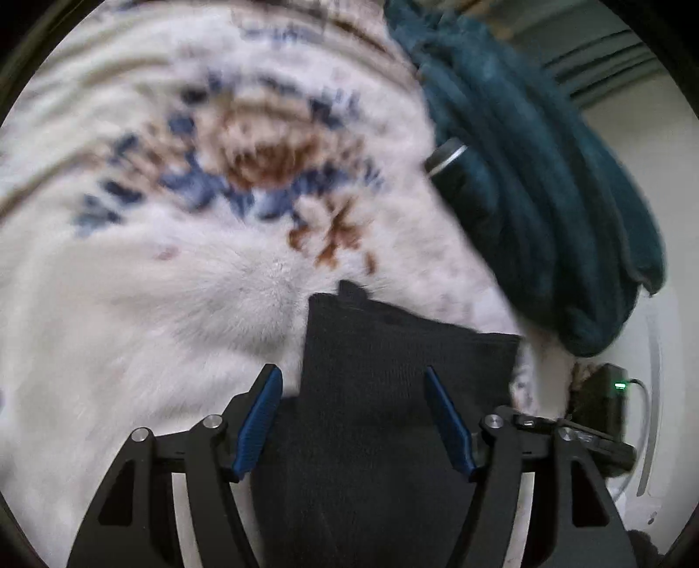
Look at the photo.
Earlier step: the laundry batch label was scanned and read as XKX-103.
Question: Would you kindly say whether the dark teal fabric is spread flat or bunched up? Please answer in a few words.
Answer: Bunched up

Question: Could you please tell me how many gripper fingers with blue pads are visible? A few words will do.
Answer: Two fingers

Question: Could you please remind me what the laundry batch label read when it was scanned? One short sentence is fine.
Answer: The laundry batch label read XKX-103.

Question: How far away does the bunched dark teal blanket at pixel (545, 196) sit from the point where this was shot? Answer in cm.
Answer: ~24.5 cm

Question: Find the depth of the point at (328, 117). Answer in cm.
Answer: ~18.0 cm

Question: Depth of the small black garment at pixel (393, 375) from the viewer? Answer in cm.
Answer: ~15.9 cm

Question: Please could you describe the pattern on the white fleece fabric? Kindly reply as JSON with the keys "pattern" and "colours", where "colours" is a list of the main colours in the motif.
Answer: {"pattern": "floral", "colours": ["brown", "blue"]}

